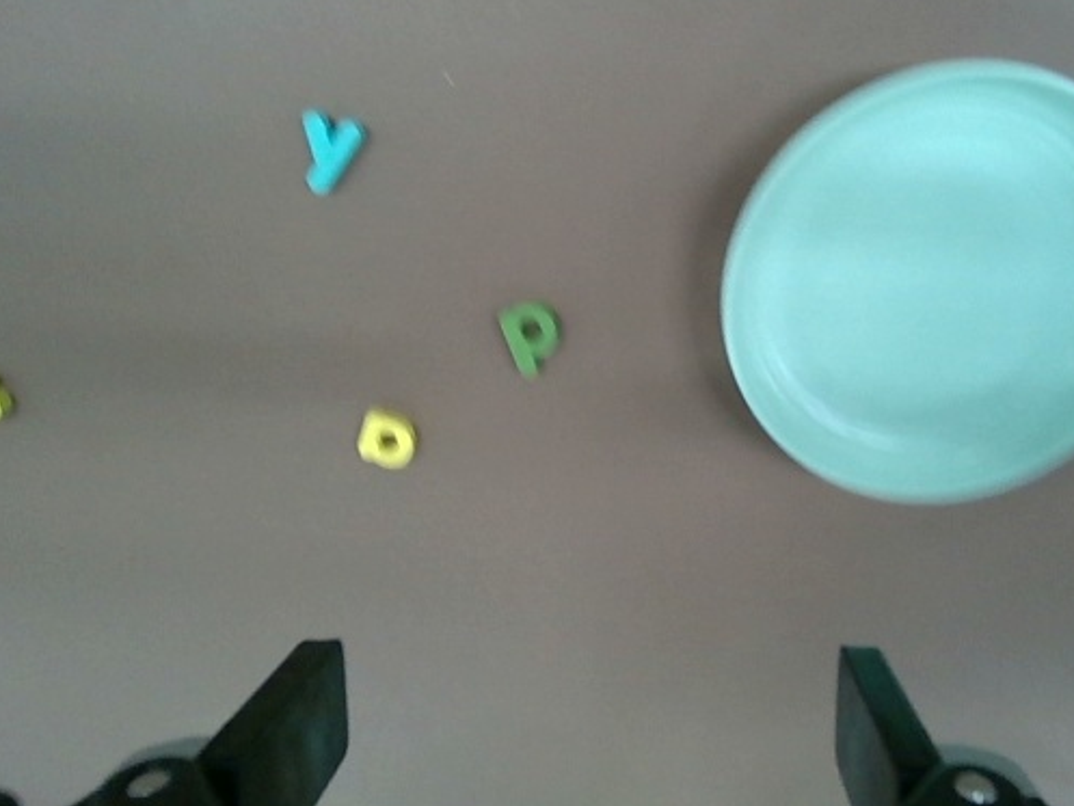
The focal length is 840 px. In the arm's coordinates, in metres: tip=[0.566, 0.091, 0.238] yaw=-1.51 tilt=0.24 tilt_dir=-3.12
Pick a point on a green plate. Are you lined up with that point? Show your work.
Green plate: pixel (951, 281)
Where the gripper would land: (628, 304)
Error right in the image ~ 0.148 m
Error up in the image ~ 0.011 m
Image right, in the arm's axes = (cos(yaw), sin(yaw)) = (cos(-1.51), sin(-1.51)) = (0.061, -0.998)
Image up, in the arm's axes = (-sin(yaw), cos(yaw)) = (0.998, 0.061)
Move = error right * image right + error up * image up = 0.148 * (0.061, -0.998) + 0.011 * (0.998, 0.061) = (0.020, -0.147) m
Target = tip + move = (0.566, 0.091) + (0.020, -0.147) = (0.586, -0.056) m
Length of the move = sqrt(0.020**2 + (-0.147)**2) = 0.148 m
Lined up (within 0.02 m)? 0.148 >= 0.02, so no
